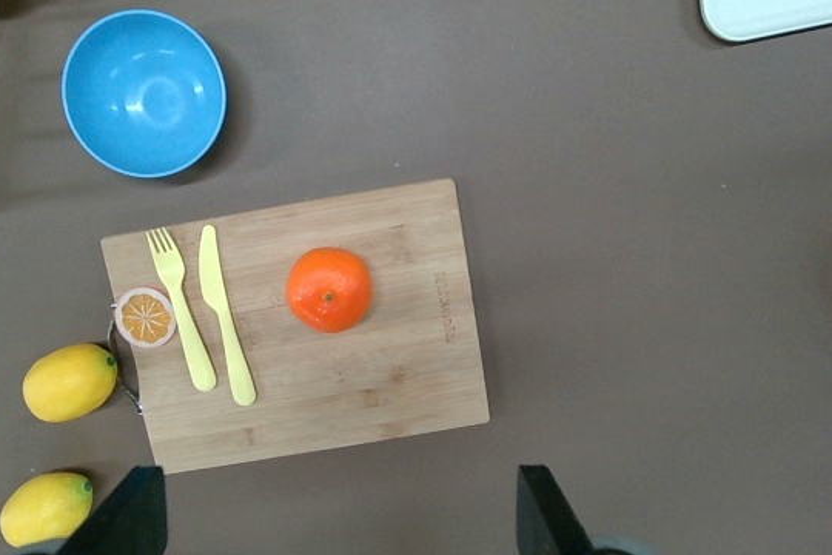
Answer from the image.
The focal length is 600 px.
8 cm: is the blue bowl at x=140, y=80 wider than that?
Yes
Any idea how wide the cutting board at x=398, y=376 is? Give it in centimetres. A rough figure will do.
32 cm
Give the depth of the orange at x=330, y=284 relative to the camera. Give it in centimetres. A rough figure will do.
50 cm
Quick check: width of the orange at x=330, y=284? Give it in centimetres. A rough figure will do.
7 cm
